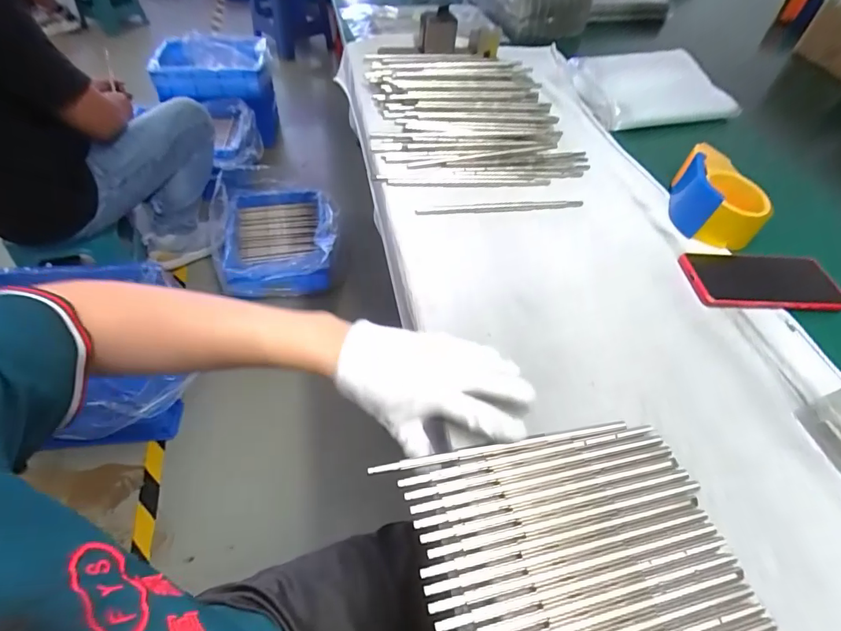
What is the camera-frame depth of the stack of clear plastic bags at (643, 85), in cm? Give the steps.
Edges: (568, 61), (740, 110)
Physical span across the line of sight ≈ 29.6 cm
Apparent span = √((740 - 568)² + (110 - 61)²) = 179 px
Focal length ≈ 460 px
Distance from the camera = focal length × physical span / apparent span = 460 × 29.6 / 179 = 76.1 cm
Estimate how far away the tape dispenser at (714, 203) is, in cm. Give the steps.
Edges: (678, 170), (758, 233)
Physical span across the line of sight ≈ 12.6 cm
Apparent span = √((758 - 678)² + (233 - 170)²) = 102 px
Distance from the camera = focal length × physical span / apparent span = 460 × 12.6 / 102 = 56.8 cm
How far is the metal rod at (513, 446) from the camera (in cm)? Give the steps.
Edges: (368, 470), (626, 426)
Physical span across the line of sight ≈ 20.6 cm
Apparent span = √((626 - 368)² + (470 - 426)²) = 262 px
Distance from the camera = focal length × physical span / apparent span = 460 × 20.6 / 262 = 36.2 cm
